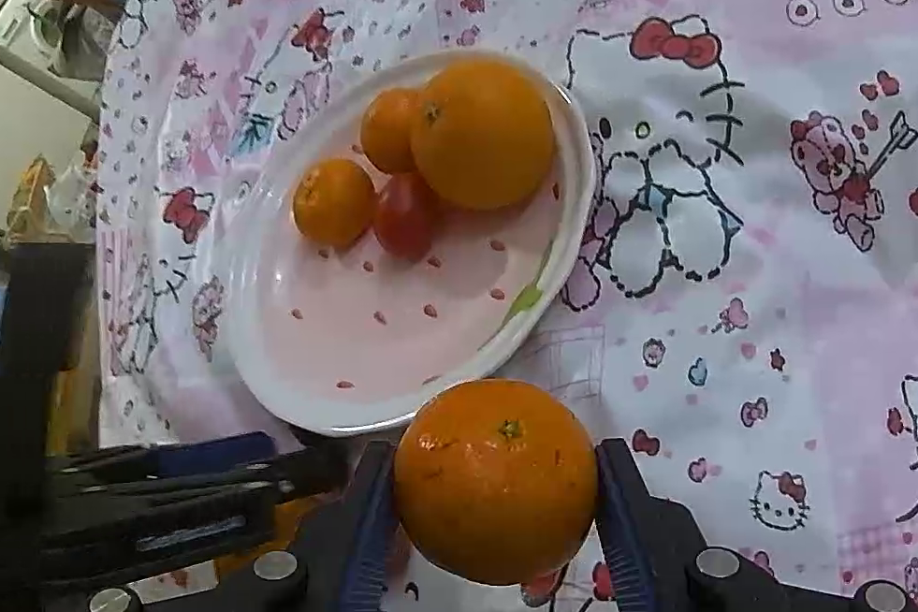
(1) Assuming identical actual sizes, which would cover more pixels: the tangerine at (496,466) or the red tomato at (407,212)? Answer in JSON.
Solution: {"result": "the tangerine"}
(2) Suppose we store range-from-camera for the red tomato at (407,212) and the tangerine at (496,466). Which gets the minimum of the two ranges, the tangerine at (496,466) or the red tomato at (407,212)? Answer in JSON.
Solution: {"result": "the tangerine"}
